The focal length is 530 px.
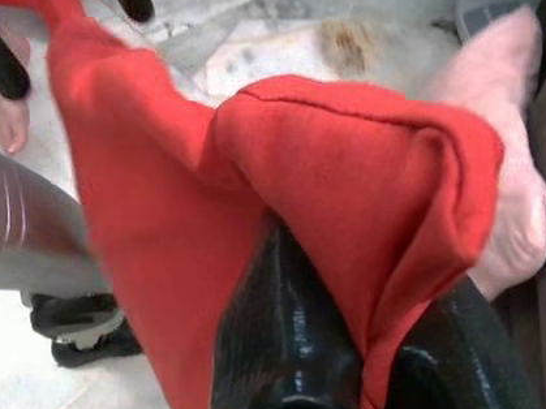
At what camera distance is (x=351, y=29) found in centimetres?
117.6

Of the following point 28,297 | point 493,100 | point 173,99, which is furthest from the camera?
point 493,100

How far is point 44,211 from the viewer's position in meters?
0.355

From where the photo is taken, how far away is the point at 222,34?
1.157m

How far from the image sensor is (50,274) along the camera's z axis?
1.238 ft

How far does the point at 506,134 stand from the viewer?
0.672 m

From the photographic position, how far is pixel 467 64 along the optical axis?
781 mm

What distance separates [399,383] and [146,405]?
811 millimetres

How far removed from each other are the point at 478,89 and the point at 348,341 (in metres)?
0.757

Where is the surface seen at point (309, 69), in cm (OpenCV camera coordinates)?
(7.5, -27.8, 111.7)

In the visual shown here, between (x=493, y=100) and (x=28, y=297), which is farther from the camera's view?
(x=493, y=100)

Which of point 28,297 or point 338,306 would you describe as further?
point 28,297

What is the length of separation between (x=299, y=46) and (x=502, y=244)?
2.256 ft

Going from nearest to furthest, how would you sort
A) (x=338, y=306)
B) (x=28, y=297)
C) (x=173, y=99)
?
(x=338, y=306) < (x=173, y=99) < (x=28, y=297)

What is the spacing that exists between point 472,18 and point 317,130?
119.7 cm

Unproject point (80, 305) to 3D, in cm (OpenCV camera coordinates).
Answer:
(-16.7, 8.7, 45.5)

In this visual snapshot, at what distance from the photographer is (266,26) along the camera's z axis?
46.18 inches

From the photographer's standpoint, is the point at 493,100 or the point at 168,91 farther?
the point at 493,100

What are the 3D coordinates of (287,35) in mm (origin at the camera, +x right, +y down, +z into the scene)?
(30, -361, 1162)

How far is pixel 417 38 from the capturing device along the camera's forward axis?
1.170 meters

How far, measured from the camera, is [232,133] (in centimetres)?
7.6

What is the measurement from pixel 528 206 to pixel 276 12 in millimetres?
776

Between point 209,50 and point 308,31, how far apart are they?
21.8cm
